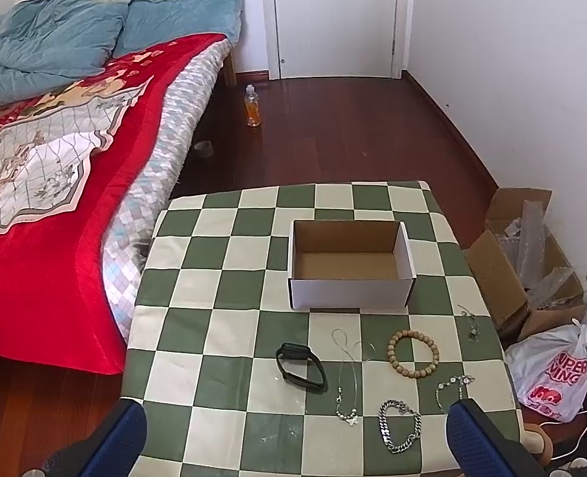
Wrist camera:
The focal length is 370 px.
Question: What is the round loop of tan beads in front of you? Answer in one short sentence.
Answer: It is a beaded bracelet.

Question: Give me the depth of the red cover at (29, 277). Use cm.
Answer: 59

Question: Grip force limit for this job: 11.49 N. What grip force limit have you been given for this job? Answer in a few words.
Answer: 11.49 N

Question: Along the viewing direction, how far away is the green-and-cream checked table at (221, 308)? Use cm.
Answer: 55

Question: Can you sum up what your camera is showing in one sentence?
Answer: A table with a checked cloth holds an open box and several pieces of jewellery, with a bed on the left and a cardboard box and plastic bag on the right.

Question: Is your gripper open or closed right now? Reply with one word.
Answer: Open

